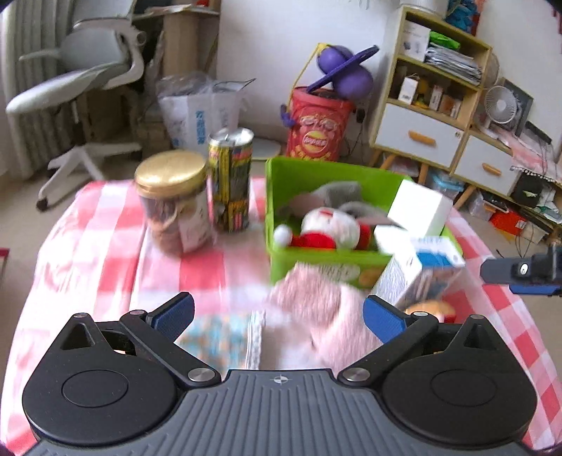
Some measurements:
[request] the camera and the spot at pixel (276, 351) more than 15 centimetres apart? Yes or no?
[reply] yes
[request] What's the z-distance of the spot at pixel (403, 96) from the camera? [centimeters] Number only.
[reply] 82.5
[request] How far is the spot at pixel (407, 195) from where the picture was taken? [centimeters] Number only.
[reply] 36.7
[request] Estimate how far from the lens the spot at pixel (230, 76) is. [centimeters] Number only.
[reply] 114.2
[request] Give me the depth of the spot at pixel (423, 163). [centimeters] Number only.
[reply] 100.1
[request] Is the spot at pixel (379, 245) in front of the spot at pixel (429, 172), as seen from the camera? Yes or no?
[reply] yes
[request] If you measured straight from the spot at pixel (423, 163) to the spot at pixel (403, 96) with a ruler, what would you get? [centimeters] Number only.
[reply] 32.0
